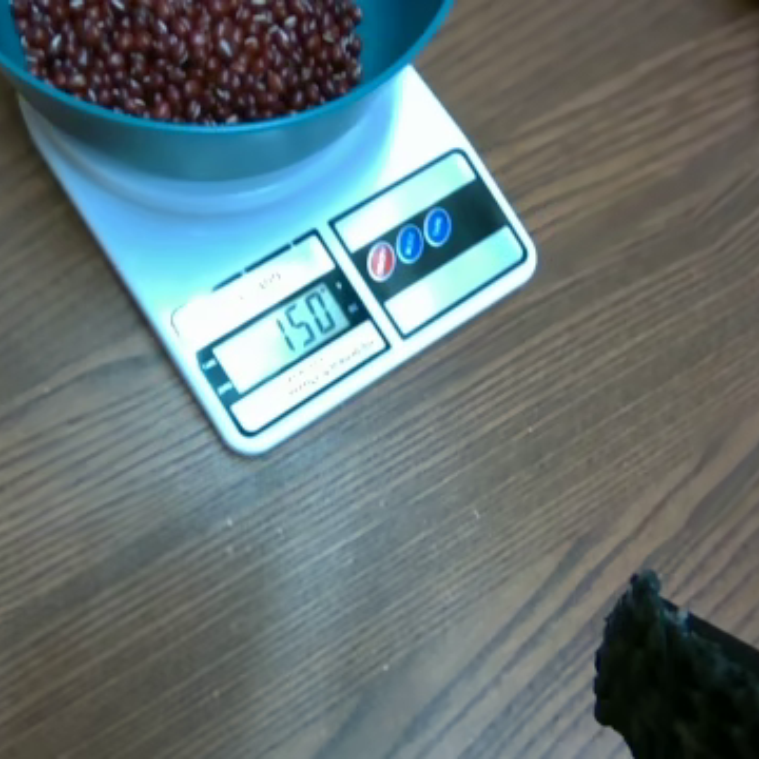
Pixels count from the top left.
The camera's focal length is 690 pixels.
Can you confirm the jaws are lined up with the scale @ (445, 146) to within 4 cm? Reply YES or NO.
NO
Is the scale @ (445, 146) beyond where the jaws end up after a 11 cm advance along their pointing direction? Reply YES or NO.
YES
